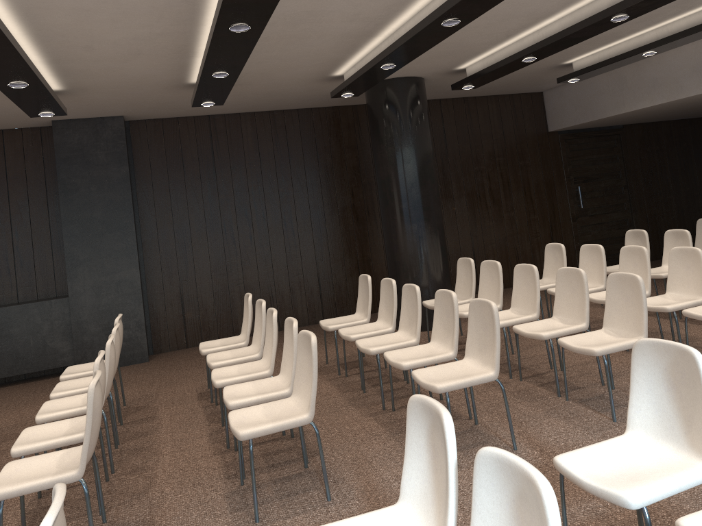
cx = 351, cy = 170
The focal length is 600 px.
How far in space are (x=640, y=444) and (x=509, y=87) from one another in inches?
287

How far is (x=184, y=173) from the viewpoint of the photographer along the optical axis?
8.30 meters

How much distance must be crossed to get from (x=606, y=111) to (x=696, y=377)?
7.11 m

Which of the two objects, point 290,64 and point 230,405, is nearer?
point 230,405

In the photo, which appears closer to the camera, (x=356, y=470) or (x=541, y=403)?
(x=356, y=470)

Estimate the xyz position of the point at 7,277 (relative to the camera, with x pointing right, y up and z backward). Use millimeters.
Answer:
(-4300, -1339, -7529)

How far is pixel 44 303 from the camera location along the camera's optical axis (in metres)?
7.31

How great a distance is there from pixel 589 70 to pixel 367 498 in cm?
591

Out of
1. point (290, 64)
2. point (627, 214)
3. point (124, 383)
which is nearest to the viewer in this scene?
point (290, 64)

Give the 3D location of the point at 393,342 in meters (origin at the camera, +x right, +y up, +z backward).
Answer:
(0.36, -1.44, -5.02)

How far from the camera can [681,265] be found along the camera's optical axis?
5.44 meters

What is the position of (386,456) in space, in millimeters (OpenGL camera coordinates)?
(228, -1853, -3887)

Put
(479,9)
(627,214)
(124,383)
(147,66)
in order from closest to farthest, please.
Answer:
(479,9) → (147,66) → (124,383) → (627,214)

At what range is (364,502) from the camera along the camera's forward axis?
3.33 m

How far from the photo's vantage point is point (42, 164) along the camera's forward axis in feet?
25.5

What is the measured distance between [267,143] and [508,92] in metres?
4.05

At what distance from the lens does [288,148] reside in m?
8.79

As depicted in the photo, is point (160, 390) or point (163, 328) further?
point (163, 328)

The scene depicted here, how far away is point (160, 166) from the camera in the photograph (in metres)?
8.21

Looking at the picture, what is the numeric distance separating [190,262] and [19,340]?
2188 mm

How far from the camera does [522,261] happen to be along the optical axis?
982 cm

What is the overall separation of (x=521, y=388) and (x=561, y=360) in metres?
0.55

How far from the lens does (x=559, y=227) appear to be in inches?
398
